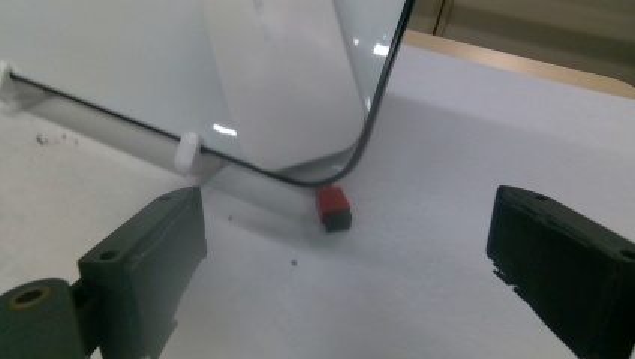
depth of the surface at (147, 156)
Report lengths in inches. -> Around 8.1 in.
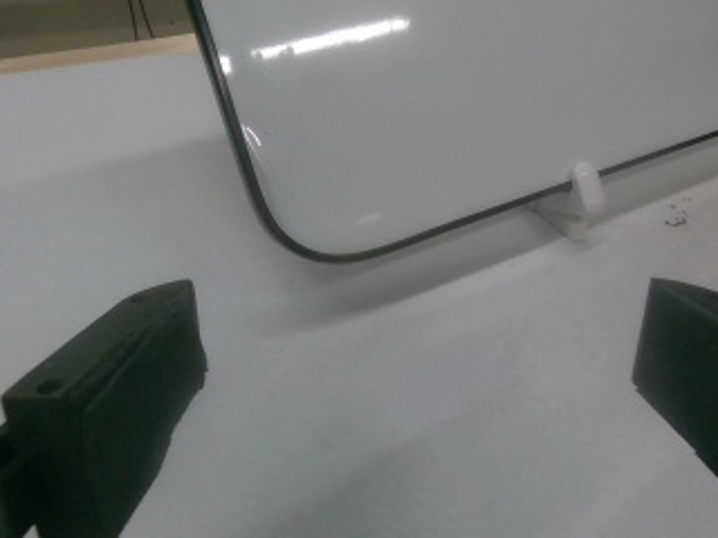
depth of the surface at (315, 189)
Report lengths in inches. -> Around 5.5 in.
